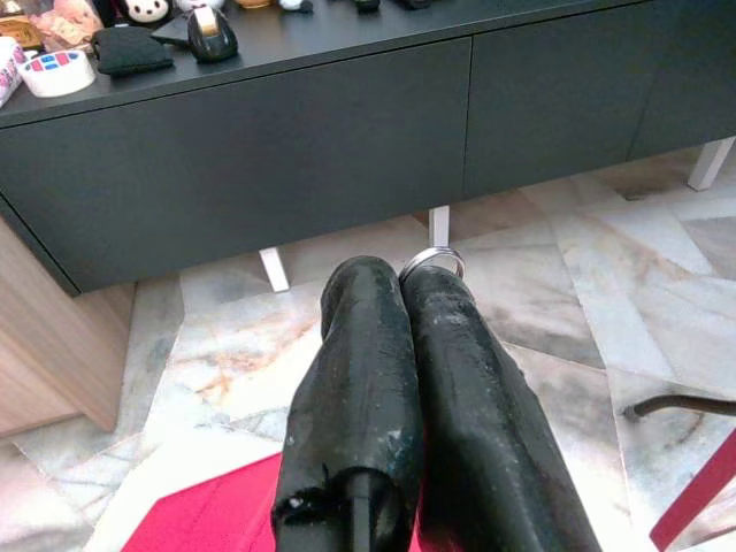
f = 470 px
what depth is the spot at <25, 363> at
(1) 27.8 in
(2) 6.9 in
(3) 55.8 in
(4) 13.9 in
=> (1) 27.8 in
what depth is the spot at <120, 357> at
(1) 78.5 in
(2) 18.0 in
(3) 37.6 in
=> (3) 37.6 in
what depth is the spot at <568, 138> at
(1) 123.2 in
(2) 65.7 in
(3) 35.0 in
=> (3) 35.0 in
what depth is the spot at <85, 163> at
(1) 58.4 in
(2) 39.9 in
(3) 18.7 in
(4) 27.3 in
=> (4) 27.3 in
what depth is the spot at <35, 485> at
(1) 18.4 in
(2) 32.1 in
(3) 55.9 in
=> (2) 32.1 in
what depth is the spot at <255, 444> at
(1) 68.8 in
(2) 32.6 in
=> (2) 32.6 in
